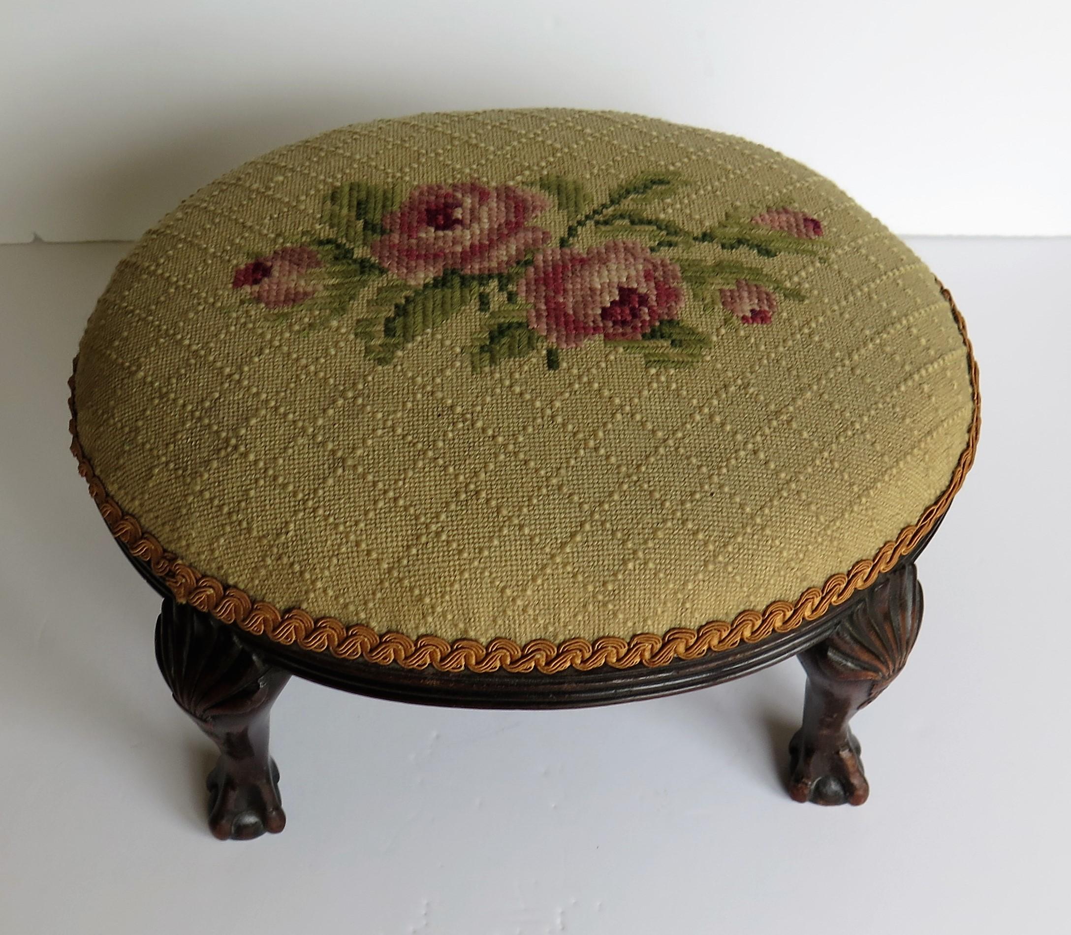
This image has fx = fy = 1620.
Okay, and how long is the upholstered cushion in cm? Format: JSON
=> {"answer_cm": 35.4}
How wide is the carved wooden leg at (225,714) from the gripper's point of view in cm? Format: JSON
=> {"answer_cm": 4.3}
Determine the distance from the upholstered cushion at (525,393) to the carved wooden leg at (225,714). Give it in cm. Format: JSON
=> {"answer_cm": 18.4}
